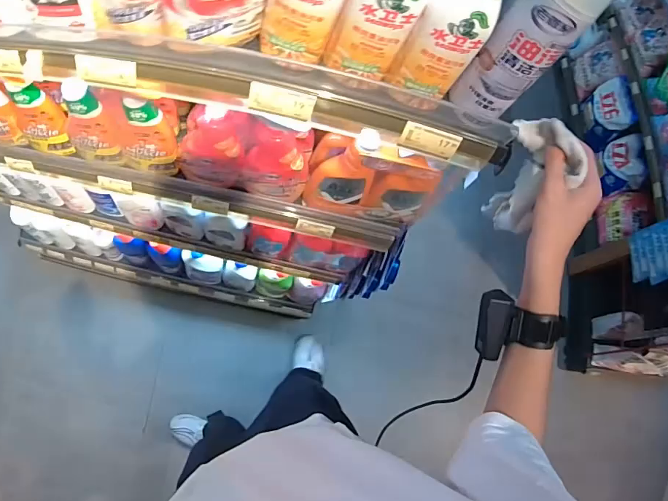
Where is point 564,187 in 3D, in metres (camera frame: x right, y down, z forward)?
(0.242, -0.061, 0.417)

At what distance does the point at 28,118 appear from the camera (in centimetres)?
53.5

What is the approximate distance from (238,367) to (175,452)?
389mm

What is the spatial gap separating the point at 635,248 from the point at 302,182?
1438 mm

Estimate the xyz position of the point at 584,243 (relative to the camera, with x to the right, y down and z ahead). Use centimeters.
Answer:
(124.2, -2.1, 195.3)

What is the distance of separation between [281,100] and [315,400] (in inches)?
20.53

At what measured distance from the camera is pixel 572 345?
1752mm

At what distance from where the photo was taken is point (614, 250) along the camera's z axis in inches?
65.27

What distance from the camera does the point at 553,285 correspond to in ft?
1.37

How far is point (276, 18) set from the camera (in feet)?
1.15

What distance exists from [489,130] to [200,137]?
14.67 inches

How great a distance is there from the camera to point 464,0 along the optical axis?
1.001 feet

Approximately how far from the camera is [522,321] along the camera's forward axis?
437 millimetres

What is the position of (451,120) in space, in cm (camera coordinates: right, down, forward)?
(12.7, -13.2, 44.7)

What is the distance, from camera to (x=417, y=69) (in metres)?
0.38

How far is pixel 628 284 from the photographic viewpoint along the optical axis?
149.0 centimetres
